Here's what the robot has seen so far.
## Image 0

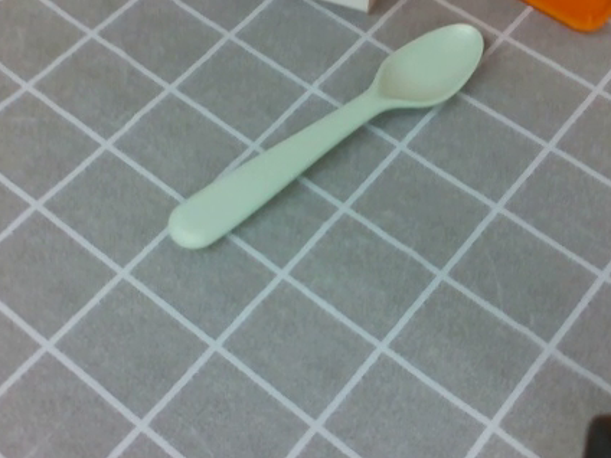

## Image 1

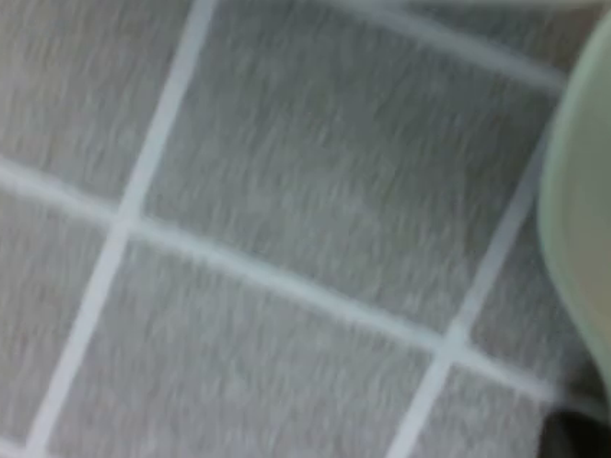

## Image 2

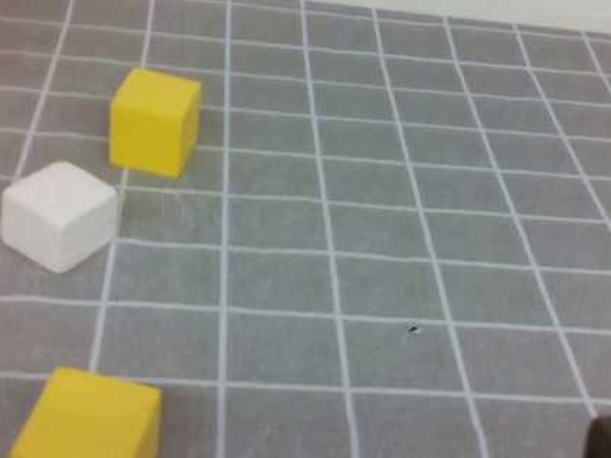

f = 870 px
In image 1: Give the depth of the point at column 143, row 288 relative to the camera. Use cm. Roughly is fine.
13 centimeters.
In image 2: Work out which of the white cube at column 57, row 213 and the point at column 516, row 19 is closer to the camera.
The white cube at column 57, row 213.
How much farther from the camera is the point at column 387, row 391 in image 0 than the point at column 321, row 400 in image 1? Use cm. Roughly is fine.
19 centimeters.
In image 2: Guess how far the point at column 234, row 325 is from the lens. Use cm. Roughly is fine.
36 centimeters.
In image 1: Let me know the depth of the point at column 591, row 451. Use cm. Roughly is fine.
10 centimeters.
